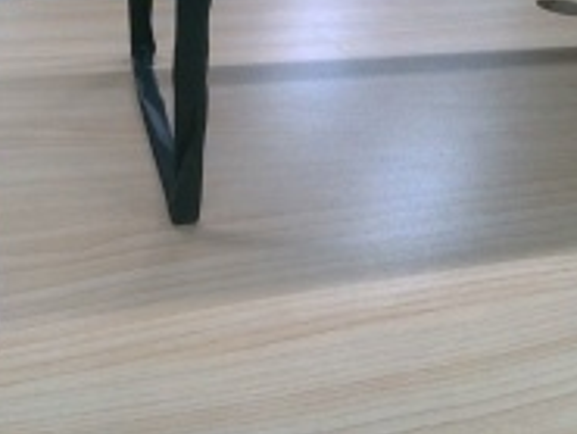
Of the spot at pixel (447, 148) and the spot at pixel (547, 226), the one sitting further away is the spot at pixel (447, 148).
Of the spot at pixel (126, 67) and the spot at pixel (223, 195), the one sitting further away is the spot at pixel (126, 67).
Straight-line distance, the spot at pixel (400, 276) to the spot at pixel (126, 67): 9.9 in.
